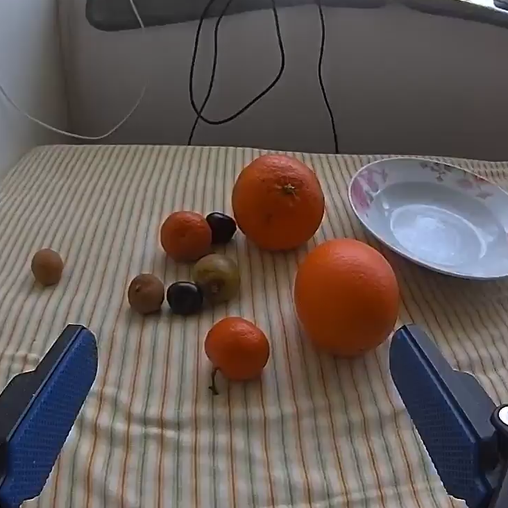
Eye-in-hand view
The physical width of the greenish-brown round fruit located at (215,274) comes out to 1.2 inches.
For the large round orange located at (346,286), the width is 2.4 inches.
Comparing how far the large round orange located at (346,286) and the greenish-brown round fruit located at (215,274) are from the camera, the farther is the greenish-brown round fruit.
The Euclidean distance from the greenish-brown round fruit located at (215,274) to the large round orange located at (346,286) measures 3.7 inches.
